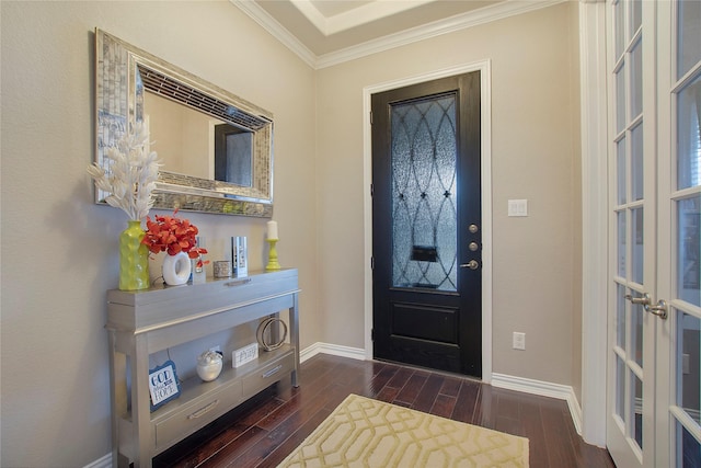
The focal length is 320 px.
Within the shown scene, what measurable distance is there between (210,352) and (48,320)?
0.75 metres

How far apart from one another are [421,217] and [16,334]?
2367 mm

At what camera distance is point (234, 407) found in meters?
1.91

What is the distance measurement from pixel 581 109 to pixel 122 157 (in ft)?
7.52

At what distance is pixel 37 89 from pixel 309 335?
2.39 metres

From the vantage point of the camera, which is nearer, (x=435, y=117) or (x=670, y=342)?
(x=670, y=342)

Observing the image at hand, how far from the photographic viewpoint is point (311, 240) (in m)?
2.97

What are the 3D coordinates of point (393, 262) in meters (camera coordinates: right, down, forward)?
(0.37, 0.24, 2.71)

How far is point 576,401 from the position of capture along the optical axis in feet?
6.33

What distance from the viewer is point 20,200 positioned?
4.05 ft

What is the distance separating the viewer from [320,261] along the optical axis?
3.03 m

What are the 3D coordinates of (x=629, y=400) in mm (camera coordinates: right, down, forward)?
(1209, 722, 1385)

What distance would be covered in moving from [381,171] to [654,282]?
1.94m

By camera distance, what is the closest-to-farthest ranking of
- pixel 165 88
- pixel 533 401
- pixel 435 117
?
pixel 165 88, pixel 533 401, pixel 435 117

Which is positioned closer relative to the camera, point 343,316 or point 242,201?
point 242,201

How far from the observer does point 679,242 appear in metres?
0.97

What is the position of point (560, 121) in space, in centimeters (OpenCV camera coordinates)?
(142, -77, 217)

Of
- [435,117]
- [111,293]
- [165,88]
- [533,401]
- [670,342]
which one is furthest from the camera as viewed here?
[435,117]

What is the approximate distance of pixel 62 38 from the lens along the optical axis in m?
1.35

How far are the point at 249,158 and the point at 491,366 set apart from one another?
2330 millimetres

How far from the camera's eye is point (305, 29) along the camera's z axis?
2.56 m

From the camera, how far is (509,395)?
222 centimetres
